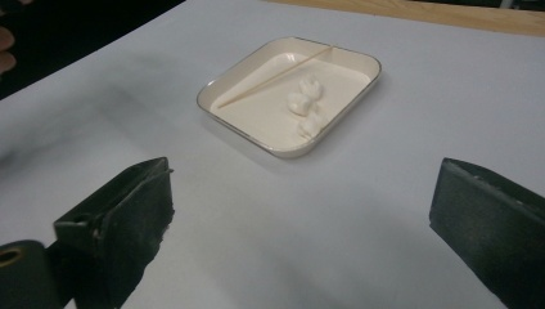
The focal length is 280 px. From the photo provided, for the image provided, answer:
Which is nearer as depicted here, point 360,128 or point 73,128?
point 360,128

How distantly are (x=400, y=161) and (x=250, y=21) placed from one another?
13.63 inches

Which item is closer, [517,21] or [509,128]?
[509,128]

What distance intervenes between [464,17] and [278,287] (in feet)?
1.337

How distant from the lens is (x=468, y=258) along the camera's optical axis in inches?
2.91

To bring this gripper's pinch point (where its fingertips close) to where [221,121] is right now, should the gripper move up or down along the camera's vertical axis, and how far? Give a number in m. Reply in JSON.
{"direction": "up", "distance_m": 0.037}

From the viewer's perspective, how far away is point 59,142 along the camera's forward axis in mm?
328

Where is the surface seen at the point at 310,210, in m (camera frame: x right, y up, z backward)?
(0.028, -0.041, -0.202)

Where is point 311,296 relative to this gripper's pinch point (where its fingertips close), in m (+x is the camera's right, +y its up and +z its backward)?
(0.015, -0.078, -0.052)

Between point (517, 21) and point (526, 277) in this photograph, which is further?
point (517, 21)

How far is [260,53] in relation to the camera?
13.27 inches

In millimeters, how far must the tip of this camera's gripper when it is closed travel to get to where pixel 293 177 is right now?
113

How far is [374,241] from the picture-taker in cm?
17.8

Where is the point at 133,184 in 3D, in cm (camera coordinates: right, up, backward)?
(-3.4, -0.8, -6.9)

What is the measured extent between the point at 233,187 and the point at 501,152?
7.95 inches

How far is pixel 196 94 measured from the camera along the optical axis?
1.094ft

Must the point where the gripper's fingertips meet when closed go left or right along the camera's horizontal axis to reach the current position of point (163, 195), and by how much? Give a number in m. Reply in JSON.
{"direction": "left", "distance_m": 0.039}

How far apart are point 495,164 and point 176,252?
23.5 cm

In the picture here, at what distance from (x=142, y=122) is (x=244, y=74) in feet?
0.430

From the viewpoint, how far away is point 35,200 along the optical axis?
0.270 meters

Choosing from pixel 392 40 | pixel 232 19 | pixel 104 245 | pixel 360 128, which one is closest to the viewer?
pixel 104 245

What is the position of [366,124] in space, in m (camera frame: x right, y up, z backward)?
(0.083, 0.026, -0.245)

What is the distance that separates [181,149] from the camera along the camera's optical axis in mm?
274

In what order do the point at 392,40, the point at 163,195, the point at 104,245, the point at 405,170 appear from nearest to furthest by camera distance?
the point at 104,245 → the point at 163,195 → the point at 405,170 → the point at 392,40

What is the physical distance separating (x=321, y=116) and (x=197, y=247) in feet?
0.506

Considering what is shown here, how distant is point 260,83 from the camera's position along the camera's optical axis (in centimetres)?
31.9

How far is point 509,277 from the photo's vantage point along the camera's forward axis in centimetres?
6.4
